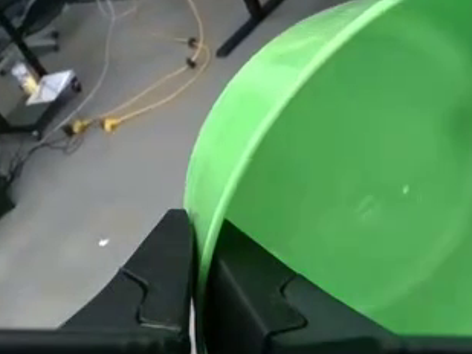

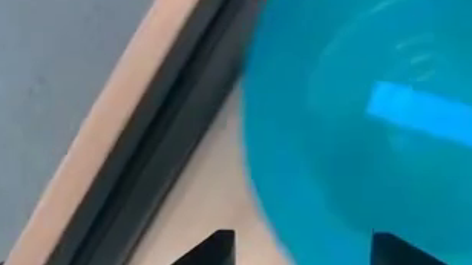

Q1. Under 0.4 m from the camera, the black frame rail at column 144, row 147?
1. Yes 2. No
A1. 1

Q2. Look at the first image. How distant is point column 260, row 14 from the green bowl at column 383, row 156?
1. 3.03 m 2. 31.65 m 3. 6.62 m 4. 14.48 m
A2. 1

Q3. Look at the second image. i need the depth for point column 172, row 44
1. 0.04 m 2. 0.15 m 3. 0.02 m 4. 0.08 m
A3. 2

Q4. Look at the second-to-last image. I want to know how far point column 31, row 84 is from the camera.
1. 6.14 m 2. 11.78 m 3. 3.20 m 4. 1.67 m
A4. 3

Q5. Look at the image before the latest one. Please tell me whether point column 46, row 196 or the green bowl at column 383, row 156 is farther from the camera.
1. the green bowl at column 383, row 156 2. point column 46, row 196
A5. 2

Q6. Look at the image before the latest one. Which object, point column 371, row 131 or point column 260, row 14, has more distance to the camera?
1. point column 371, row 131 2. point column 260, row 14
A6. 2

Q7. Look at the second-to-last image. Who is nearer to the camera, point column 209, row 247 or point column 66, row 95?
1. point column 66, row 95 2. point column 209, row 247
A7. 2

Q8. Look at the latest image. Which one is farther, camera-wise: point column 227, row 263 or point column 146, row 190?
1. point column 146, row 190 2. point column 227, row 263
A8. 1

